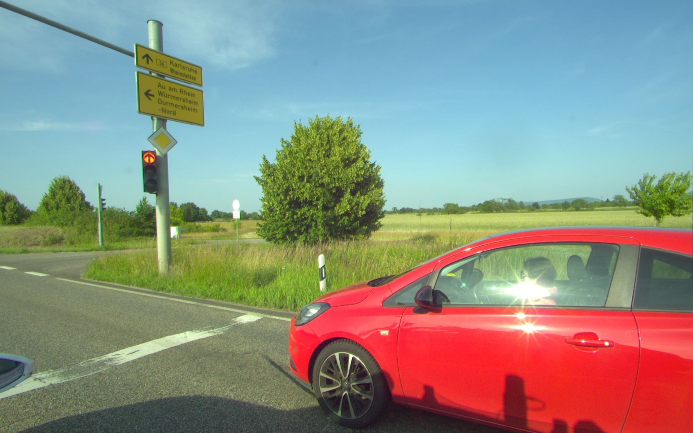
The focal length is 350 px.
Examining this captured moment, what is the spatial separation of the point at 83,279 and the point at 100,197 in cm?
1557

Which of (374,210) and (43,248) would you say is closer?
(374,210)

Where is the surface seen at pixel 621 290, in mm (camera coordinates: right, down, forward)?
(2342, 553, 3023)

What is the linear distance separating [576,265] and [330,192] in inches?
610

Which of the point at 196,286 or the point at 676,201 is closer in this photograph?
the point at 196,286

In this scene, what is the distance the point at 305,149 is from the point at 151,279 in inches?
401

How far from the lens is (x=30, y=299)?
736 cm

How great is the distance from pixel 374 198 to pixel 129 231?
70.2ft

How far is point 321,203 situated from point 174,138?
804 centimetres

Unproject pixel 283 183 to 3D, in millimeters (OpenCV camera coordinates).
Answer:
(-3115, -1859, 17503)

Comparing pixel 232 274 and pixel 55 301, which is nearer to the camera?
pixel 55 301

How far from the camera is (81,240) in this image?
2542 cm

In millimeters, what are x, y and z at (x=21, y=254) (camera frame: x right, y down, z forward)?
(-16956, 1578, 18461)

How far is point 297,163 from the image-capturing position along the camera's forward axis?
1764cm

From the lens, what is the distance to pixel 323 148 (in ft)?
58.1

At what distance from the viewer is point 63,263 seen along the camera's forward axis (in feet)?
46.3

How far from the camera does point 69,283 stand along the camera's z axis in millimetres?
9447

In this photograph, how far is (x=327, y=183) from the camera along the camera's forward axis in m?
17.1

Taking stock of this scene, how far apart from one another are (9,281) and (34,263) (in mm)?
5539

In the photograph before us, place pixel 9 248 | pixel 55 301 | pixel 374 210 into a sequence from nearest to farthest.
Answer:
pixel 55 301 → pixel 374 210 → pixel 9 248

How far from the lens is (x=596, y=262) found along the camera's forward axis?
2713mm

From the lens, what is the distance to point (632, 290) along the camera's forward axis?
9.88 feet

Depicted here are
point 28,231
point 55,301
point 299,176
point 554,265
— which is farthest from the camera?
point 28,231
